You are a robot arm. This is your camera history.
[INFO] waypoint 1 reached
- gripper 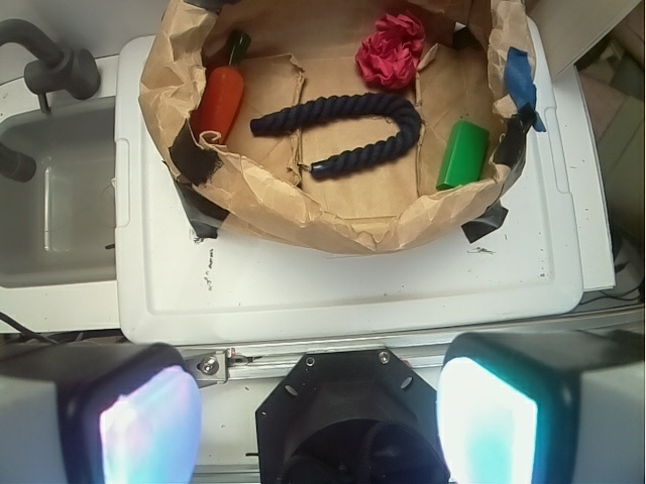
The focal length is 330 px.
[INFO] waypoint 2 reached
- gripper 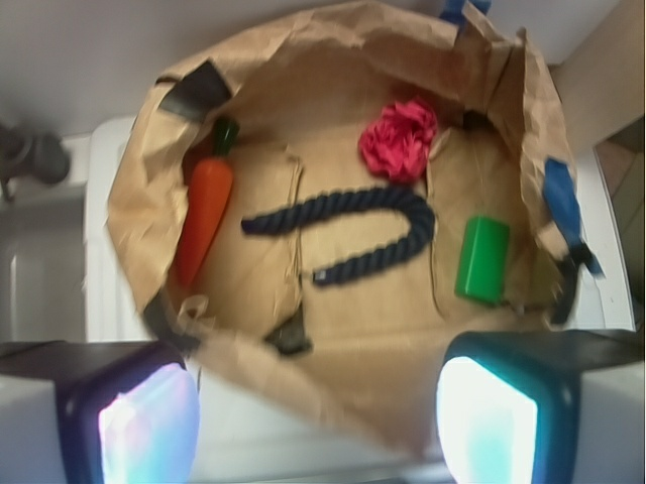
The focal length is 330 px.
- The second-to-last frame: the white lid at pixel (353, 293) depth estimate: 27.8 cm
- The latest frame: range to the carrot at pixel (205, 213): 24.6 cm
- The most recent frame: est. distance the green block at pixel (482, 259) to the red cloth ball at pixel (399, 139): 10.7 cm
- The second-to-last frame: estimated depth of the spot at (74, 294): 29.9 cm
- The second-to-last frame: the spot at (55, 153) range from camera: 36.3 cm
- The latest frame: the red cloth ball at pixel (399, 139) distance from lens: 23.9 cm
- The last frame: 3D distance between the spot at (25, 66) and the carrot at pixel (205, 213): 16.5 cm
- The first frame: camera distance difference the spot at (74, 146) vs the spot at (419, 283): 8.0 cm
